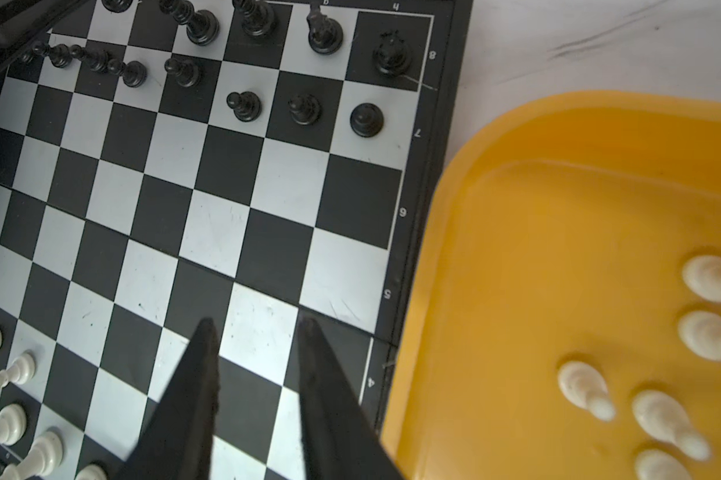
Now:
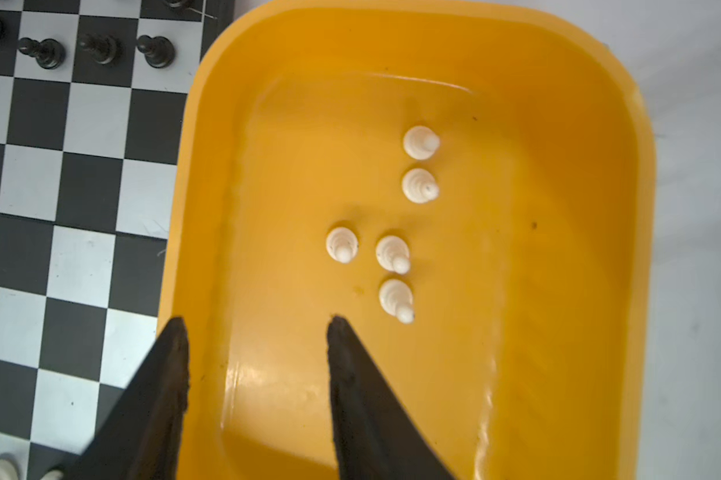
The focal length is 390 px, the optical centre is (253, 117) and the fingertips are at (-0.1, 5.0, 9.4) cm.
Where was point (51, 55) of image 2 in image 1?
[252, 109]
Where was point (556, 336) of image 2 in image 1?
out of view
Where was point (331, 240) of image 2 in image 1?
[567, 376]
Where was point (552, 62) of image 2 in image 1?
out of view
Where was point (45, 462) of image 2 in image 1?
out of view
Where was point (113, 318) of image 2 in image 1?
[287, 398]
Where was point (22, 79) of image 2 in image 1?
[216, 128]
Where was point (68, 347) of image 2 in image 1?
[237, 417]
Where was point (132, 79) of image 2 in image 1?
[331, 143]
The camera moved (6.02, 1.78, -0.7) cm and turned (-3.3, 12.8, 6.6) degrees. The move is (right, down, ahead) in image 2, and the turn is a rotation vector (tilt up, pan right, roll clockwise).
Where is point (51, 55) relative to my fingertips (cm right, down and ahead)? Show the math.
In image 1: (252, 109)
Lens distortion: small
Without the rotation = (252, 109) rotated by (3.3, -12.8, -6.6) degrees = (161, 91)
Disparity in x = 161 - 51 = 110 px
Pixels from centre = 161 - 253 = -92 px
Depth = (focal length × move right - pixels from centre × move ahead) / disparity = (390 × 6.02 - (-92) × (-0.7)) / 110 = (2347.8 - 64.4) / 110 = 2283.4 / 110 = 20.8 cm
Right of the camera ≈ -10.7 cm
Down from the camera ≈ -3.1 cm
Offset = (right, down, depth) - fingertips = (-10.7, -3.1, 20.8) - (-0.1, 5.0, 9.4) = (-10.6, -8.1, 11.4) cm
Between the fingers? no
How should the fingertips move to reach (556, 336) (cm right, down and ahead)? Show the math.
In image 1: out of view, so can't triangulate
Estimated depth ≈ 15.6 cm
Right of the camera ≈ 12.2 cm
Down from the camera ≈ 8.3 cm
Offset = (right, down, depth) - fingertips = (12.2, 8.3, 15.6) - (-0.1, 5.0, 9.4) = (12.3, 3.3, 6.2) cm
Between the fingers? no
